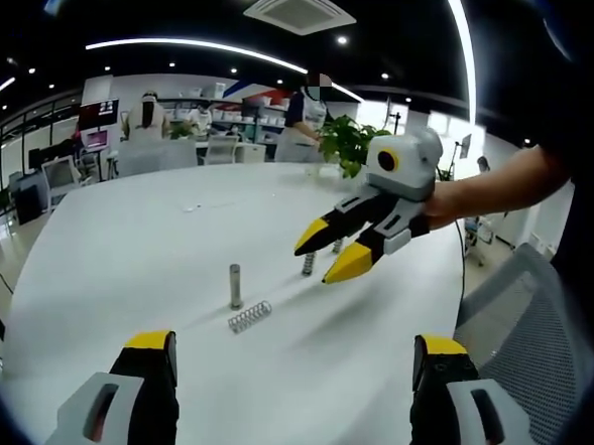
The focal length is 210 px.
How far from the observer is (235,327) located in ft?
0.656

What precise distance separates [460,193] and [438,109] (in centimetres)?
566.9

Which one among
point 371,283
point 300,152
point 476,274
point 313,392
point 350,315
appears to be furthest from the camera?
point 476,274

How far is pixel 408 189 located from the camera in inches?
7.92

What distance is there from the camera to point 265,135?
4.471 meters

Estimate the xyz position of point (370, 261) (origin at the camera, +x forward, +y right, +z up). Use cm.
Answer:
(18.5, 6.8, -3.5)

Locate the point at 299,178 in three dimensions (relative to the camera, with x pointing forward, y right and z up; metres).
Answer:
(0.977, 0.009, 0.204)

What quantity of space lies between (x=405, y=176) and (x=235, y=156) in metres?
3.095

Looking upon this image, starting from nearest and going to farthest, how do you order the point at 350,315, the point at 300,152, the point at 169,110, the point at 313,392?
the point at 313,392, the point at 350,315, the point at 300,152, the point at 169,110

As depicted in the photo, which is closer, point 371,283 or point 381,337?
point 381,337

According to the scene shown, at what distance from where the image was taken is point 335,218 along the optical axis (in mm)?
227

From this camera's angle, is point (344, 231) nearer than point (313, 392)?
No

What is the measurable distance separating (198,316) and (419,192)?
0.274 m

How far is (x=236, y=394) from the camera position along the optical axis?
0.130m

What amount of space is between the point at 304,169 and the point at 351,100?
17.086 feet

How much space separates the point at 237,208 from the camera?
1.712ft

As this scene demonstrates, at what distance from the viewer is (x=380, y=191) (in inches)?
9.33

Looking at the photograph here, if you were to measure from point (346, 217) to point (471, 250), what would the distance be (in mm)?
3767

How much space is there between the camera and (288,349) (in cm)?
18.4

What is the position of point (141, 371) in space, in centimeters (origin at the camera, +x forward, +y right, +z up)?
(5.4, -6.5, -6.0)

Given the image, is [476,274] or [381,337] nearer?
[381,337]

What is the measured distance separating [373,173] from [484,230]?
3.425m

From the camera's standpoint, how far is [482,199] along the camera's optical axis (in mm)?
200
